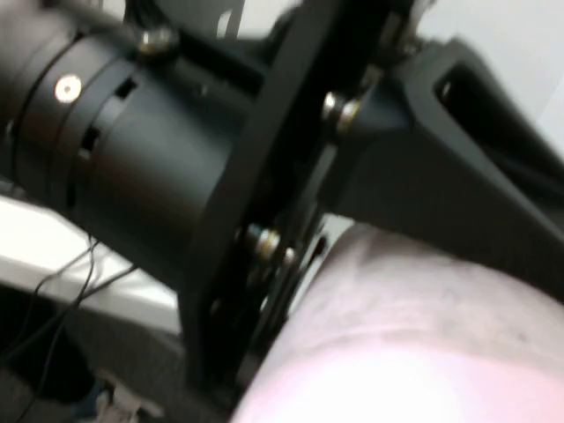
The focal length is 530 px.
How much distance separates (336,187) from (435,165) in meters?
0.02

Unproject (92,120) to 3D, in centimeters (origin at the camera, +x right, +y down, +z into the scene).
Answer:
(-4.7, -2.5, 13.9)

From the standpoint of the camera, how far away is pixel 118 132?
0.452 feet

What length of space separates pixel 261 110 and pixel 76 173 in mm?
63

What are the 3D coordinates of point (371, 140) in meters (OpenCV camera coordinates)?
(0.018, -0.015, 0.102)

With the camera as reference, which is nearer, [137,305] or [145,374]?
[137,305]

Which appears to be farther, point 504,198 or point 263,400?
point 504,198

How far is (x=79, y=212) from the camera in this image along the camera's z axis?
0.495 feet

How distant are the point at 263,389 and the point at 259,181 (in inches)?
1.72

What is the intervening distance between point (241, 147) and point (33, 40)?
0.245 feet

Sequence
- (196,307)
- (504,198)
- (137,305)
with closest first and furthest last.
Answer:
1. (504,198)
2. (196,307)
3. (137,305)

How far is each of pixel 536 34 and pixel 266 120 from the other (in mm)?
854

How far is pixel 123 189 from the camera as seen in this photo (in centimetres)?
14.0

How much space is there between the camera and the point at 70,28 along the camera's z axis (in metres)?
0.15

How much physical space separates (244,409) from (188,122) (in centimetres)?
8.2

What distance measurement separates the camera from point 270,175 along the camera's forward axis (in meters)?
0.12

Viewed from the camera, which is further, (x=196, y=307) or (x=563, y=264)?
(x=196, y=307)

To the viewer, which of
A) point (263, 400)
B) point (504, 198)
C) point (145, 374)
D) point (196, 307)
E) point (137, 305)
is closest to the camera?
point (263, 400)

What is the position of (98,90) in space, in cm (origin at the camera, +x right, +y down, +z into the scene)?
(-4.6, -3.3, 14.0)

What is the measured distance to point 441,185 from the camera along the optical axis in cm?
10.3

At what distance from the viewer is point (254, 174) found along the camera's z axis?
10.9 cm

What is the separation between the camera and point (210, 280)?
0.12m

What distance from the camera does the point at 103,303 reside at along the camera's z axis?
1.989ft
